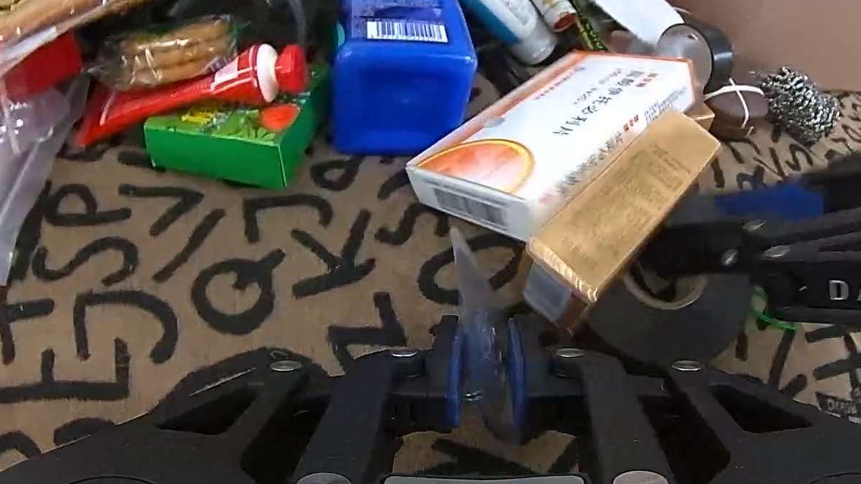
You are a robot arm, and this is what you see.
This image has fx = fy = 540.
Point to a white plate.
white plate not visible

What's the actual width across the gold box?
2.5cm

